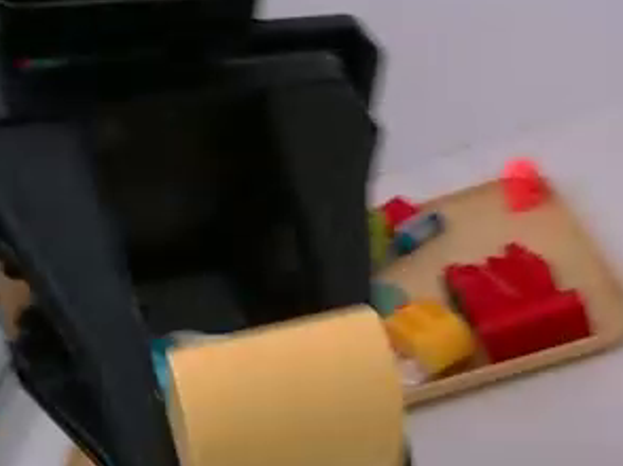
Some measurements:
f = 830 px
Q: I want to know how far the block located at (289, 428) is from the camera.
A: 11.9 centimetres
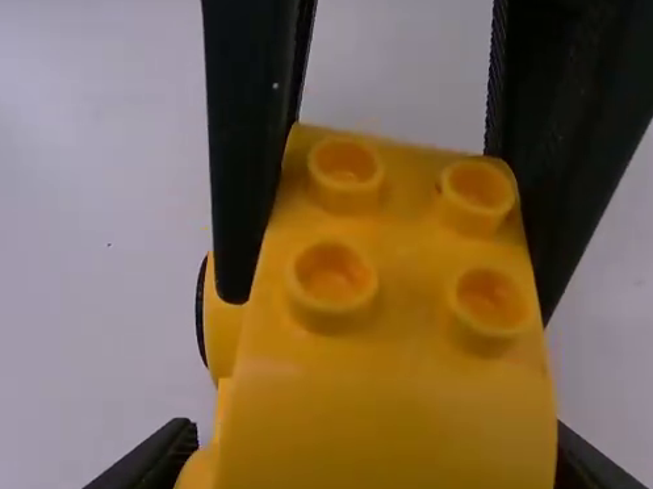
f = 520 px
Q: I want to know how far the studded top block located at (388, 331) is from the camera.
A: 5.2 centimetres
